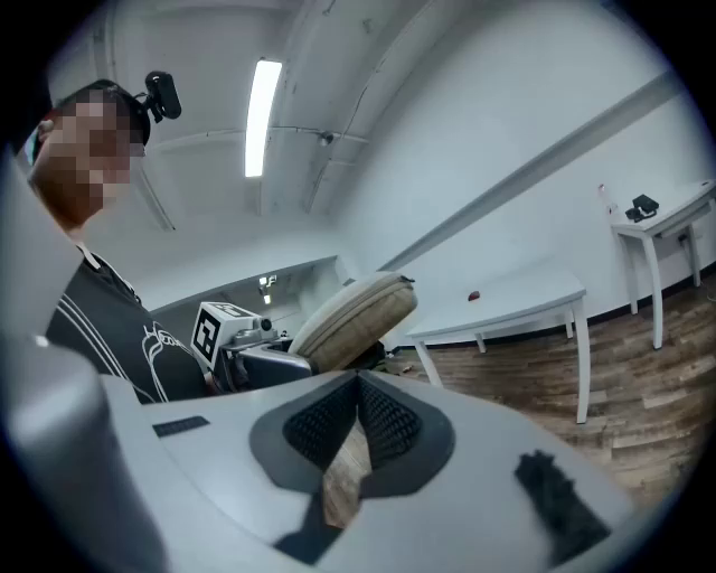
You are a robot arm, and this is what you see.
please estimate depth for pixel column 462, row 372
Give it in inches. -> 59.7 inches.
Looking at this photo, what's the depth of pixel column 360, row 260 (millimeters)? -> 2810 millimeters.
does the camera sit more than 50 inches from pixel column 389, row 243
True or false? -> True.
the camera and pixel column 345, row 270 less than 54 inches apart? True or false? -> False.
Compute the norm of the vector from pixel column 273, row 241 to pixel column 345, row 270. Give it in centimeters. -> 129.7 centimeters.
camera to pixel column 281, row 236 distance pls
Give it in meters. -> 2.576 meters.
